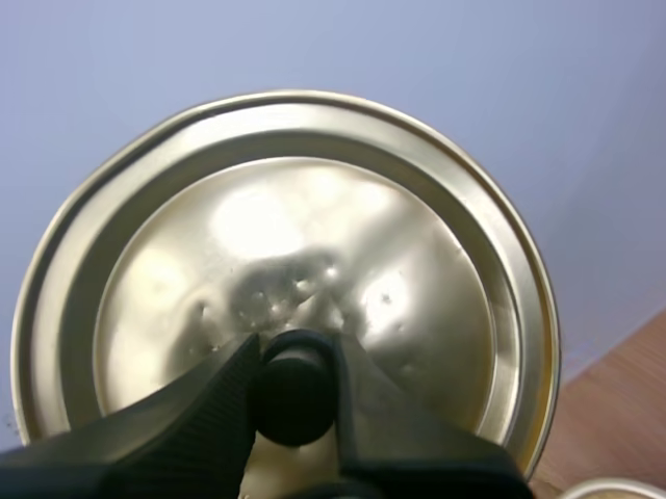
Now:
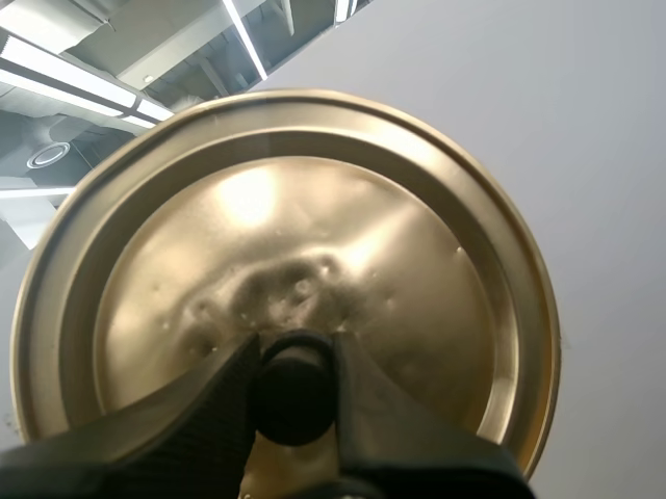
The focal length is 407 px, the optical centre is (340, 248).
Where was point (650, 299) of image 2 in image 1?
[527, 83]
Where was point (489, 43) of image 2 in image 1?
out of view
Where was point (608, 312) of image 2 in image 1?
[480, 102]
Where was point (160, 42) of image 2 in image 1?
out of view
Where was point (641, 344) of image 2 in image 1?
[513, 143]
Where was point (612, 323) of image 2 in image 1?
[484, 118]
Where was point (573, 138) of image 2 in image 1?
out of view
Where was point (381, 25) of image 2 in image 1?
out of view
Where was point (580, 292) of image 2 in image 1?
[447, 75]
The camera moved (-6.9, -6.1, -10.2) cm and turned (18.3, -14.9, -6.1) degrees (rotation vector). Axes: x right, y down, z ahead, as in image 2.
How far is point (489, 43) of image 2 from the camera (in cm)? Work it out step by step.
Match in image 1: out of view, so can't triangulate
Estimated depth ~ 37.3 cm
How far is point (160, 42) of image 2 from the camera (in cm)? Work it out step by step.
Match in image 1: out of view, so can't triangulate
Estimated depth ~ 233.5 cm
